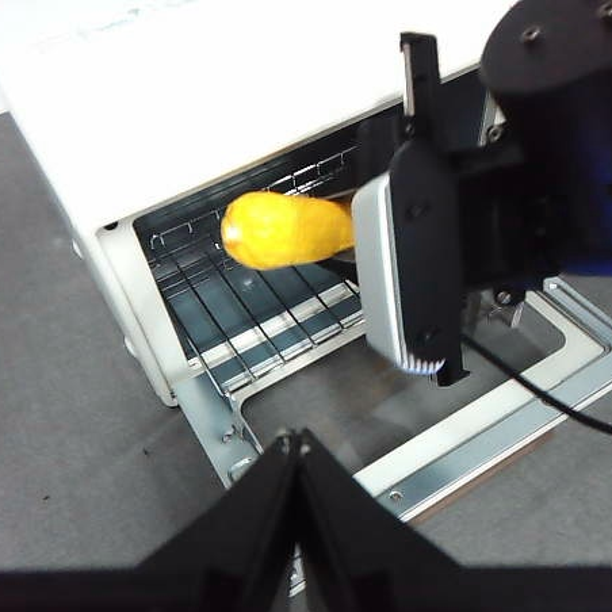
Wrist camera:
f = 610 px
Tell me whether the jaws would still fall short of the yellow-orange corn at (279, 230) once pushed 20 in along their axis. (yes/no) Answer: no
can u tell if the cream-white oven at (150, 95) is left or right of gripper Answer: left
How much further along its pointing direction must the tool tip go to reach the level of the cream-white oven at (150, 95) in inches? Just the number. Answer: 11.0
